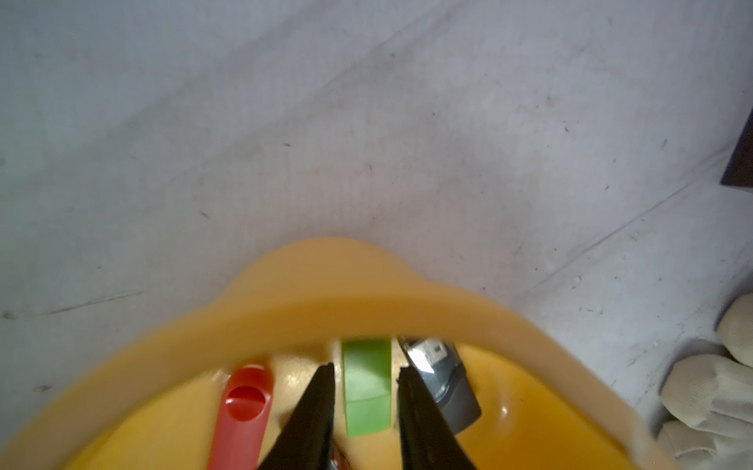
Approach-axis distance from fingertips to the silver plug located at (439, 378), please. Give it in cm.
0.8 cm
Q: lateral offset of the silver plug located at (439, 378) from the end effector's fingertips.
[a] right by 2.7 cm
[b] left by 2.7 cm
[a]
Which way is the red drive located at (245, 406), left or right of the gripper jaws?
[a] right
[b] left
[b]
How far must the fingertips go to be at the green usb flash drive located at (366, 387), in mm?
3 mm
